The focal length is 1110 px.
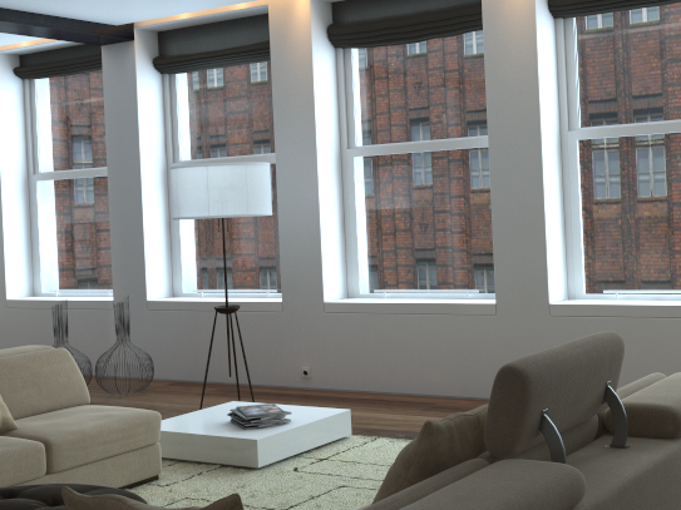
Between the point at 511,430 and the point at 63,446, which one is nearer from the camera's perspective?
the point at 511,430

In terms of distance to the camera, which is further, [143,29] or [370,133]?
[143,29]

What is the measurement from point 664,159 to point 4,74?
630 centimetres

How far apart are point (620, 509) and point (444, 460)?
52 centimetres

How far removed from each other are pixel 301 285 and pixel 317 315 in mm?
270

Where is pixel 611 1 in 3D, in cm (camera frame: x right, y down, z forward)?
(180, -169, 731)

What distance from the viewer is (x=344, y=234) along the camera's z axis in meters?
8.73

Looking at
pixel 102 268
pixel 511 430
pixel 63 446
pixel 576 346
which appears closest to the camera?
pixel 511 430

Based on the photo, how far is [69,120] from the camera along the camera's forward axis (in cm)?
1044

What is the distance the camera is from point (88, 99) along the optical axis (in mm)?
10282

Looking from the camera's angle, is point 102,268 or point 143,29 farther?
point 102,268

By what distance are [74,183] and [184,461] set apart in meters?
4.81

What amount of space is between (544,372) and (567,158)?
4807 millimetres

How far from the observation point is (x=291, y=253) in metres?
8.63

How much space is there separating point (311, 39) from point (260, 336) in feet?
7.76

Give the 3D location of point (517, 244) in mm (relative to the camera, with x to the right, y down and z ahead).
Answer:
(1206, -69, 7564)

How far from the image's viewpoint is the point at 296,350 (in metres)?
8.66

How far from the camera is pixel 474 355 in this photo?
7.80m

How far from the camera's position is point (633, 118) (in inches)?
292

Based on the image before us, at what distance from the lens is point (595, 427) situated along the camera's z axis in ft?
12.0

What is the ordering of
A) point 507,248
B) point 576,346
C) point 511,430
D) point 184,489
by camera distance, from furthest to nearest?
point 507,248
point 184,489
point 576,346
point 511,430

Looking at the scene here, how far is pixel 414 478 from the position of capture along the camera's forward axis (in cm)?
295

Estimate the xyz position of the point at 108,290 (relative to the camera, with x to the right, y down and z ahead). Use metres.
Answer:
(-2.11, 0.32, 10.16)
